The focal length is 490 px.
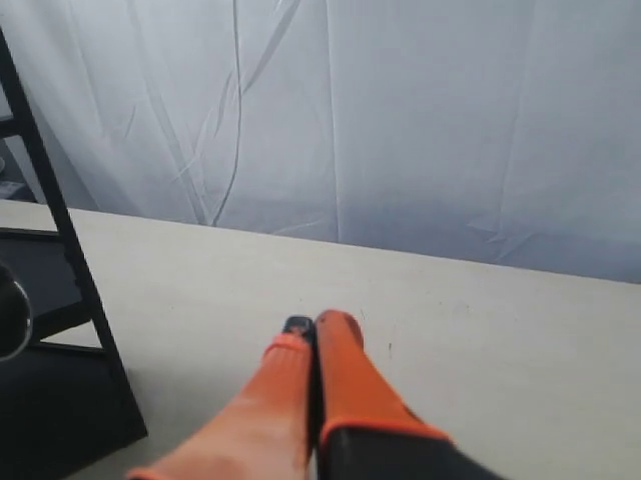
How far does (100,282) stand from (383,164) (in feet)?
1.420

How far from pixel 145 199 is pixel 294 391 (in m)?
0.899

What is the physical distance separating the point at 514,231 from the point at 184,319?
482 mm

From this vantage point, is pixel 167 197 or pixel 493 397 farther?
pixel 167 197

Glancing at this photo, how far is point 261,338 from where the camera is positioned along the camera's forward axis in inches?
22.97

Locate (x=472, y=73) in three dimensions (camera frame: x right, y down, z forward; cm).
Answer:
(19.2, -18.4, 62.3)

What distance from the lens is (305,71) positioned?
0.690 m

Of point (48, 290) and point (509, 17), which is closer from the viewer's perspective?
point (48, 290)

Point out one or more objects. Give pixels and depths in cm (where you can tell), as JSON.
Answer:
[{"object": "white cloth backdrop", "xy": [381, 119], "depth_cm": 69.7}, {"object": "mug", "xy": [13, 318]}]

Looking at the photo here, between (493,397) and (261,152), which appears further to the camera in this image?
(261,152)

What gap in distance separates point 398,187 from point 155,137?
41.4 centimetres

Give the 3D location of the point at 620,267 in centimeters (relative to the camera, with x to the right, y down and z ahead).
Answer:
(43.1, 6.8, 71.2)

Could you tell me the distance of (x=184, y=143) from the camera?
0.824 meters

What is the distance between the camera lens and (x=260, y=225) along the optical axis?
877 millimetres

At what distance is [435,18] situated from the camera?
1.964 ft

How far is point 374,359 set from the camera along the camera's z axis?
0.552 metres

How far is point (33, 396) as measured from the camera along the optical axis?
0.513 m

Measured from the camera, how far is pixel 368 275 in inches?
26.41
